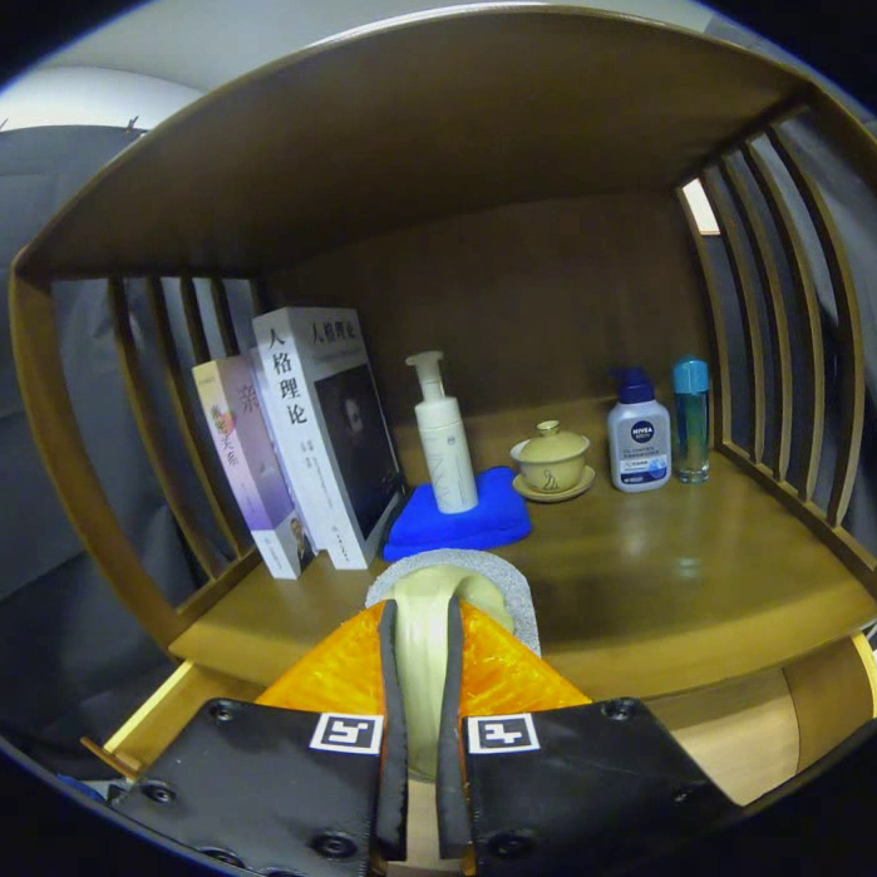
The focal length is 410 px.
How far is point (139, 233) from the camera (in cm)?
22.4
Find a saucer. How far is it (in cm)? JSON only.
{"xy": [589, 473], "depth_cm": 41.9}
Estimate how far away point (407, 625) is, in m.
0.117
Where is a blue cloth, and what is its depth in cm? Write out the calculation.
Position in the image: (488, 527)
Edges: (390, 532), (524, 501)
Size in the image = sqrt((524 - 390)**2 + (532 - 501)**2) = 138 px
True size ~ 13.1 cm
Distance = focal length * true size / size in the image = 410 * 13.1 / 138 = 38.9 cm
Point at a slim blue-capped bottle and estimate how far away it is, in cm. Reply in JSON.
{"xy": [689, 377], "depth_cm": 33.1}
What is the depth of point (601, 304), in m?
0.407
